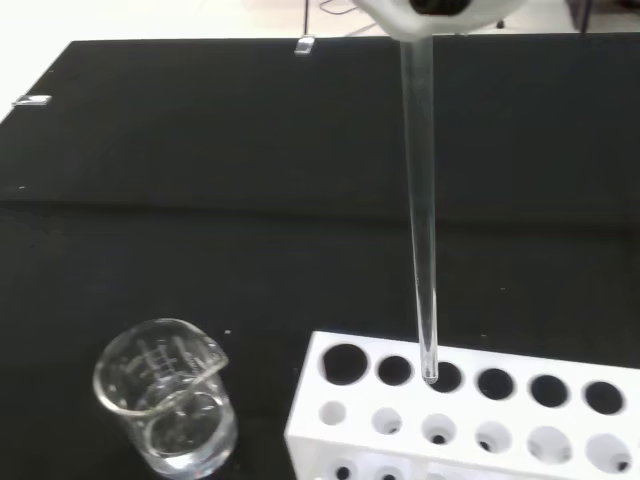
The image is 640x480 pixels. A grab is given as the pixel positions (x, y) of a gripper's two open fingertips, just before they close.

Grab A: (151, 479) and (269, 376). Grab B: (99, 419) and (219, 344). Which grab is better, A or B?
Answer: B

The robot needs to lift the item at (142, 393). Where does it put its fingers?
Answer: [[100, 425], [230, 349]]

